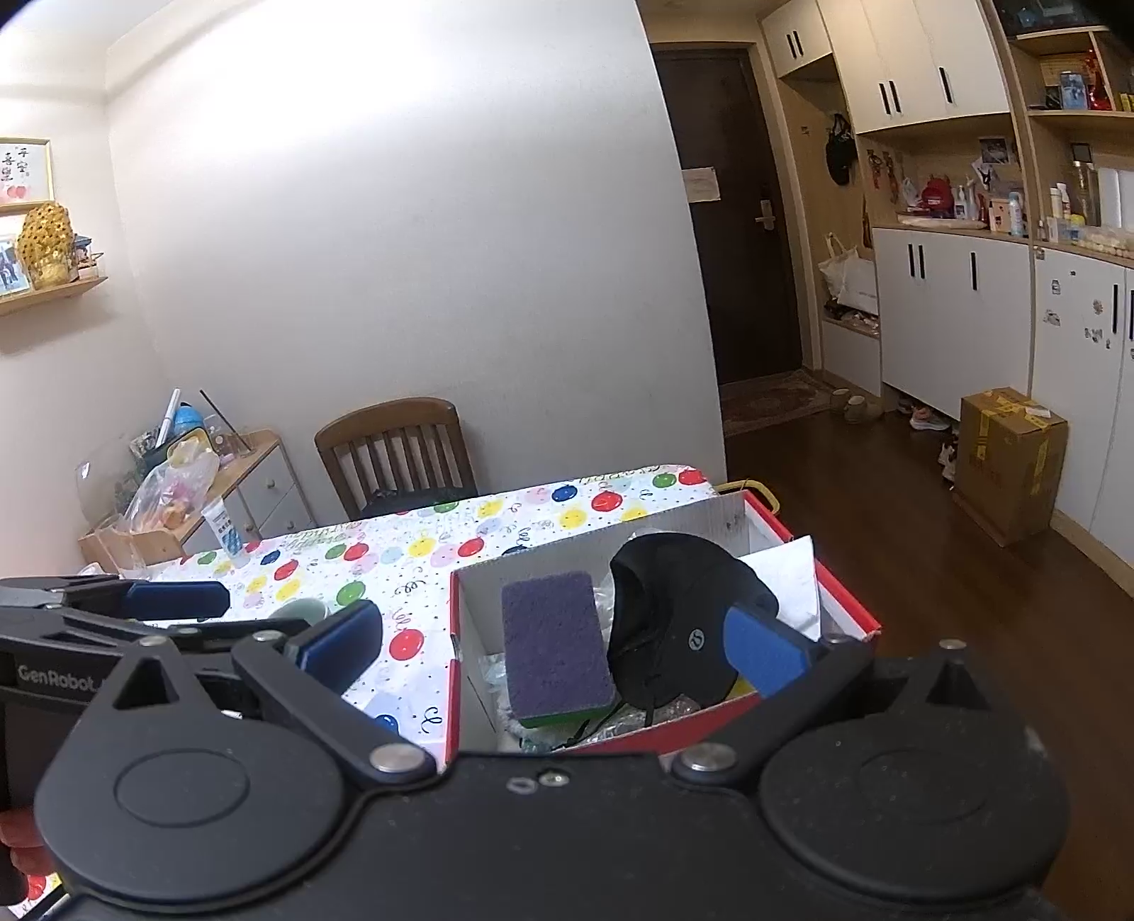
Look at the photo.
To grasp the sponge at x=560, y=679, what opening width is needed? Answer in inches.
2.6 inches
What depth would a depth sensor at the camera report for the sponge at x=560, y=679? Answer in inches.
13.0 inches
